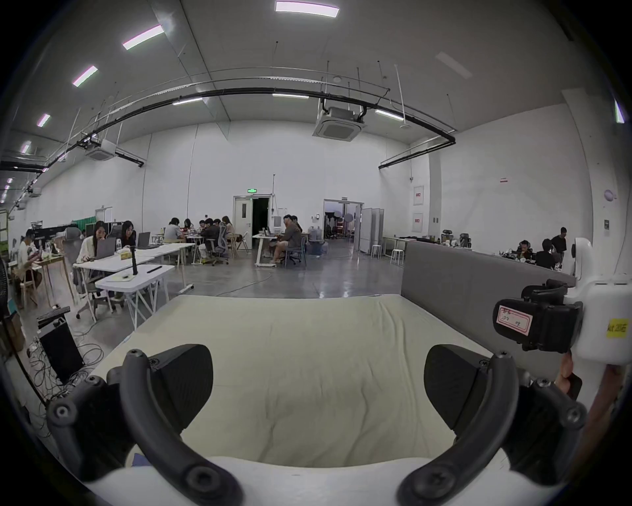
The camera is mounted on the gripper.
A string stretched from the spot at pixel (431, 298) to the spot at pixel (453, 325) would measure 0.29 m.
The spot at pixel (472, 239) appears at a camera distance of 5.23 m.
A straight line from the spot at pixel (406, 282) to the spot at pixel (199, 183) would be 7.63 m long.
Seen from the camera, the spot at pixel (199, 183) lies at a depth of 6.10 m.
